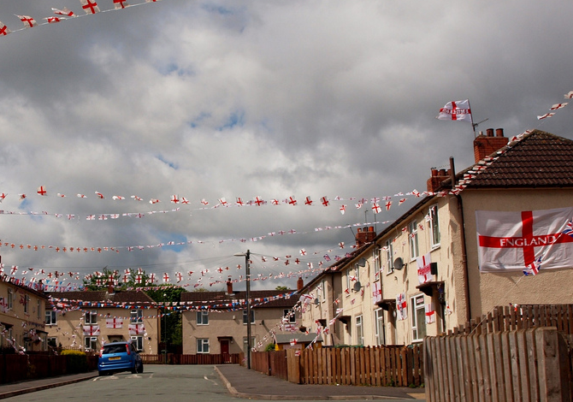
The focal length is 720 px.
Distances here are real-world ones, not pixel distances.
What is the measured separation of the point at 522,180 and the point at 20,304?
1404 inches

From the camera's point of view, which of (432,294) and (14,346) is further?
(14,346)

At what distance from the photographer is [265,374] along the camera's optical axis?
33873 millimetres

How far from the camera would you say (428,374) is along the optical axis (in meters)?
9.94

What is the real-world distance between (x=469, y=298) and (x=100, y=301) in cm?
5387

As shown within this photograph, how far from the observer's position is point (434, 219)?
2286 cm

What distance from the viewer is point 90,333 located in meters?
68.2

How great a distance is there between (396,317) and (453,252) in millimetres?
8311

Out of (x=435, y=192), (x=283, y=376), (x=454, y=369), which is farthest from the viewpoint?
(x=283, y=376)

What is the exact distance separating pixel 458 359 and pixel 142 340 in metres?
65.4

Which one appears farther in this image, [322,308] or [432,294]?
[322,308]

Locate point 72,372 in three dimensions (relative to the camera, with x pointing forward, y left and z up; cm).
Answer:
(4620, 1387, -1111)

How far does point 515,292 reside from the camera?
21.1m

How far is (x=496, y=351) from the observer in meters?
7.39

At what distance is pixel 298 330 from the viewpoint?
61139 mm

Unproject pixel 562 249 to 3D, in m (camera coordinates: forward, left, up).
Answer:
(21.29, -7.89, -1.39)

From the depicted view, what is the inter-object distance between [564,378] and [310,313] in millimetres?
48110

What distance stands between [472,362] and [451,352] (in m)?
0.75

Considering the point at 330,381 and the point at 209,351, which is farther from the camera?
the point at 209,351

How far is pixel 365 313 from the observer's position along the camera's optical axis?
34046 millimetres

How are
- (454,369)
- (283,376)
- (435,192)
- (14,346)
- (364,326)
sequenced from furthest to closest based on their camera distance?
1. (14,346)
2. (364,326)
3. (283,376)
4. (435,192)
5. (454,369)

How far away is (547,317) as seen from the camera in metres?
14.2

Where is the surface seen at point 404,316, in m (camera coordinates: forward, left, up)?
(26.47, -4.23, -4.19)
